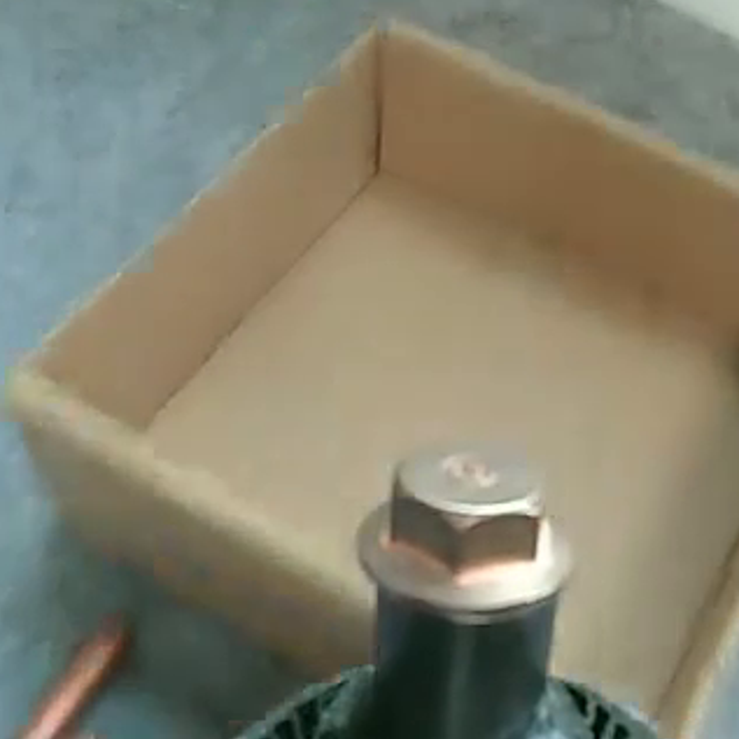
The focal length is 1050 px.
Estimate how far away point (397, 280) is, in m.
0.30
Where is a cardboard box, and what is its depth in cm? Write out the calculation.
Pixel: (187, 252)
Endpoints: (303, 666), (563, 95)
Size in the image = sqrt((563 - 303)**2 + (666 - 95)**2) = 627 px
Real size ~ 15.8 cm
Distance from the camera = focal length * real size / size in the image = 1050 * 15.8 / 627 = 26.5 cm
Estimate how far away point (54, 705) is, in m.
0.23
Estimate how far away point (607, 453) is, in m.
0.28
